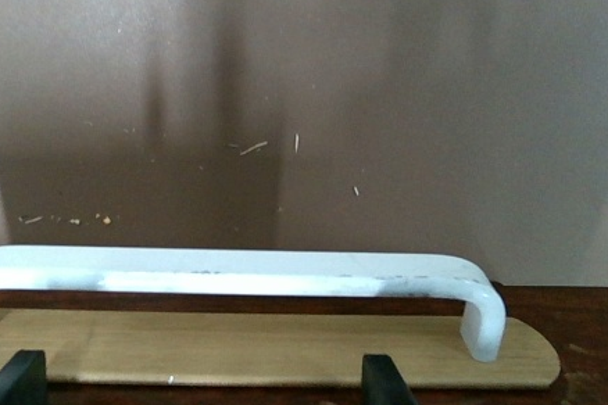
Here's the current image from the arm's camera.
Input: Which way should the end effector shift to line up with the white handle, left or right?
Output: left
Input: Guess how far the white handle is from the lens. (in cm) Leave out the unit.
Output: 18.0
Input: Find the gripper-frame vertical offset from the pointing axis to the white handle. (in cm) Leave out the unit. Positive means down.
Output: -2.6
